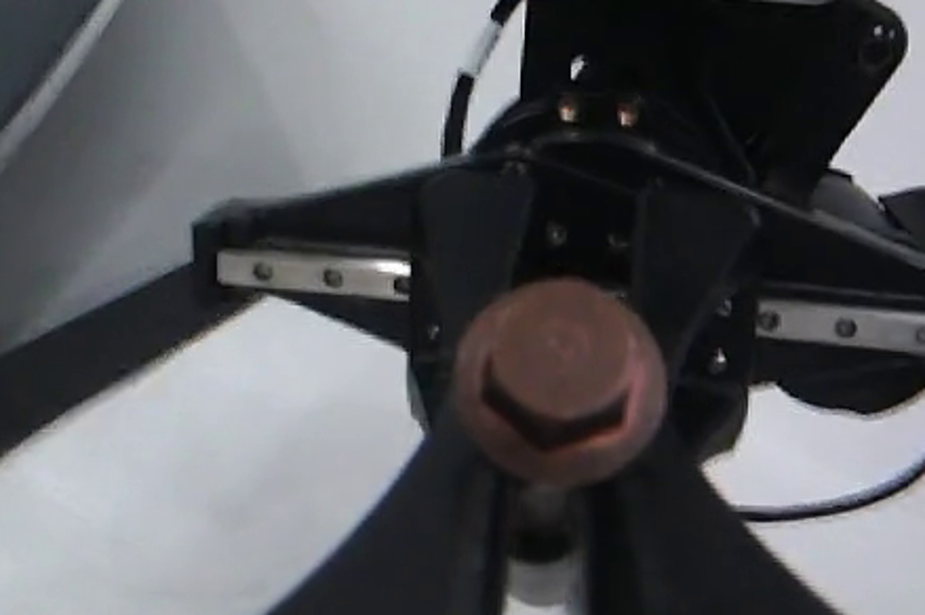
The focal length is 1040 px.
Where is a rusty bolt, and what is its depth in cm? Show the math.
Location: (555, 380)
Endpoints: (485, 308), (636, 458)
Apparent span = sqrt((636 - 485)^2 + (458 - 308)^2) = 213 px
True span ≈ 1.9 cm
Depth = focal length * true span / apparent span = 1040 * 1.9 / 213 = 9.3 cm
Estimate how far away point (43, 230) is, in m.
0.827
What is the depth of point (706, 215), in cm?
19.2
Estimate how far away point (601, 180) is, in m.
0.203
